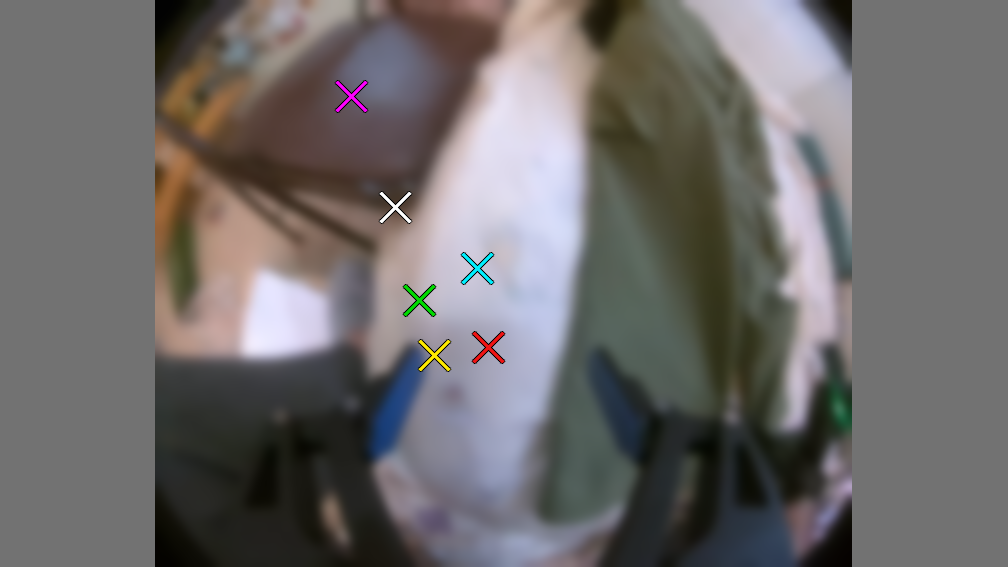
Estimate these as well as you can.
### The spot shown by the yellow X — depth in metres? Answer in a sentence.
I'd say 0.167 metres.

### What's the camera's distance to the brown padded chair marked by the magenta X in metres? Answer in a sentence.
It's 0.230 metres away.

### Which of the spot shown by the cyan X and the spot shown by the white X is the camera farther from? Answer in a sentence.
I'd go with the spot shown by the white X.

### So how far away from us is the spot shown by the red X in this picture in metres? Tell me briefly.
0.167 metres, roughly.

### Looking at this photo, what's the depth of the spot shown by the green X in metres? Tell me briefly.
Close to 0.173 metres.

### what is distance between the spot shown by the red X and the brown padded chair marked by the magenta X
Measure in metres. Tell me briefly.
Roughly 0.329 metres in a straight line.

